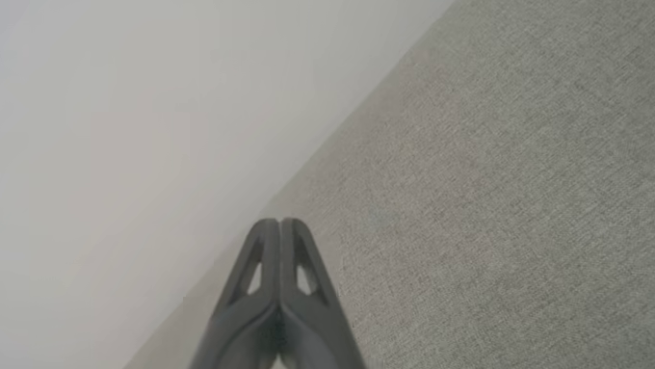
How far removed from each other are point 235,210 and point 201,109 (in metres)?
0.154

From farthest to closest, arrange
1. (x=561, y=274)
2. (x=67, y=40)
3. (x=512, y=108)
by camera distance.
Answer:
1. (x=67, y=40)
2. (x=512, y=108)
3. (x=561, y=274)

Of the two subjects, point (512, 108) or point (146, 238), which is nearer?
point (512, 108)

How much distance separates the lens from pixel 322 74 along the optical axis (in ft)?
1.974

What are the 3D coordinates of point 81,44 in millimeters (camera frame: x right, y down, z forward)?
(-288, -165, 533)

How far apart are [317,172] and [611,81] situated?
9.87 inches

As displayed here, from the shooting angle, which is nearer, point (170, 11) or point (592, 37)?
point (592, 37)

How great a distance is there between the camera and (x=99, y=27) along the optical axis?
52.9 cm

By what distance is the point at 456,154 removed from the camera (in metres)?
0.272

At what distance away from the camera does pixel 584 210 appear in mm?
192

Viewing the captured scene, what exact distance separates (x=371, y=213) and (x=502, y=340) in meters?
0.132

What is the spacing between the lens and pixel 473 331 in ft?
0.660

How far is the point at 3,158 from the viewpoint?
56.0 centimetres

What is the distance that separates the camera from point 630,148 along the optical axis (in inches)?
7.52

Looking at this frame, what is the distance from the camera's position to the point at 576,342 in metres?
0.169

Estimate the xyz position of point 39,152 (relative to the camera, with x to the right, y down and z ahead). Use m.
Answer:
(-0.364, -0.041, 0.572)

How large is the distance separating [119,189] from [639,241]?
59.1cm

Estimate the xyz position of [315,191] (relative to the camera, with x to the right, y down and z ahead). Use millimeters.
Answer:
(-10, 5, 409)

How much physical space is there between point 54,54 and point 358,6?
1.189 ft

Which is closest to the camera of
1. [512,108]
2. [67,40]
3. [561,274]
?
[561,274]

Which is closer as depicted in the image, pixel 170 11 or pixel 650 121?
pixel 650 121

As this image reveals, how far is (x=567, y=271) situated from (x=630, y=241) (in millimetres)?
23

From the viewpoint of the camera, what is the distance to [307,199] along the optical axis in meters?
0.415
